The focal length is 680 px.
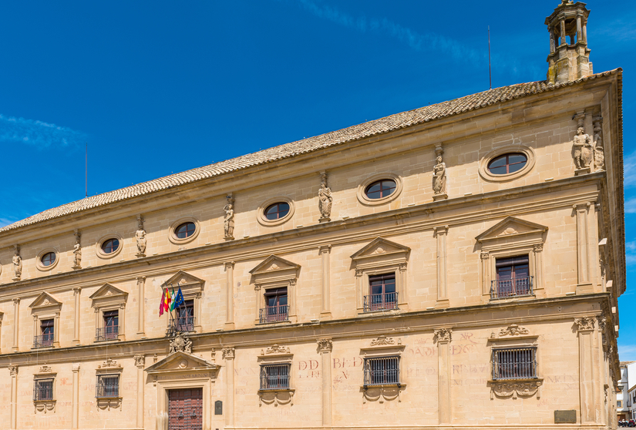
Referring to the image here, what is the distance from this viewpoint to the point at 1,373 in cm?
3984

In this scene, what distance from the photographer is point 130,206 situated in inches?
1431

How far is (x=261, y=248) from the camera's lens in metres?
32.1

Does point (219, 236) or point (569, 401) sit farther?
point (219, 236)

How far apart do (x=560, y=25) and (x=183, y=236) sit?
66.8 feet

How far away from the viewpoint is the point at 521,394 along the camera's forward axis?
24.9 metres

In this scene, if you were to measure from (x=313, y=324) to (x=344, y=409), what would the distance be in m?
3.83

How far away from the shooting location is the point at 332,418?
28.6 m

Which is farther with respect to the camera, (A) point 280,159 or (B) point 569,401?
(A) point 280,159

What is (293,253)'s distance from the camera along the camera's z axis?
1234 inches

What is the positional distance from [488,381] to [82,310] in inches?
903

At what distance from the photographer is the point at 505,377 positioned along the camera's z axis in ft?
83.1

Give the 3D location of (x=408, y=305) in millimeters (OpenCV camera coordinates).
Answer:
(3737, 3728, 27944)

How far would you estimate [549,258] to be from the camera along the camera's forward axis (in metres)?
25.5

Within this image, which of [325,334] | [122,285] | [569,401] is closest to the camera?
[569,401]

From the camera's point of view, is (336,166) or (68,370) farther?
(68,370)

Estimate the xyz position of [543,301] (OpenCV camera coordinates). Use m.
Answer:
(8.22, 3.16, 24.89)

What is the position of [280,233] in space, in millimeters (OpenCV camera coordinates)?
(-1719, 842, 31422)

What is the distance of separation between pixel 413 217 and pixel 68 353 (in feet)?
69.3

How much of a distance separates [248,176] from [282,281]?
216 inches

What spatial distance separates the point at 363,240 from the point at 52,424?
68.8 ft

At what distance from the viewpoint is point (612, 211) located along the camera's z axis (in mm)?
35166

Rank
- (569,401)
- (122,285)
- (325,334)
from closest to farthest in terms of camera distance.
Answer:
(569,401) → (325,334) → (122,285)
